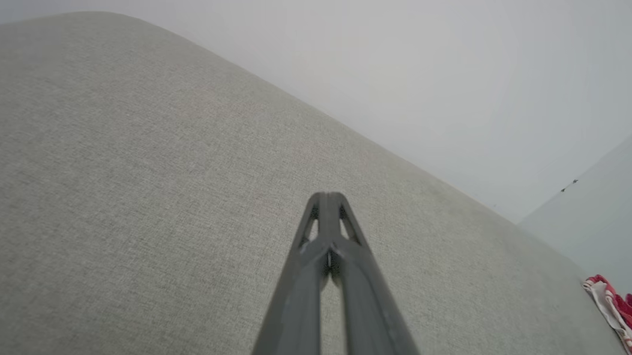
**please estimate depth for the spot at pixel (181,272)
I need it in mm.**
Depth: 194 mm.

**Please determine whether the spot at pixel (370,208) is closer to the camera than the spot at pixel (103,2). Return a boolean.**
True

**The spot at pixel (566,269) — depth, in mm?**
About 505 mm from the camera.

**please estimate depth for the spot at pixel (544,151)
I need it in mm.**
That's 681 mm.

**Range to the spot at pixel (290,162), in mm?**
Close to 319 mm.

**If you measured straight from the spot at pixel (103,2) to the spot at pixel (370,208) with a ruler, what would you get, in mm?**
Around 665 mm, point to point.

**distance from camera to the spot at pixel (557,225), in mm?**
Approximately 822 mm.

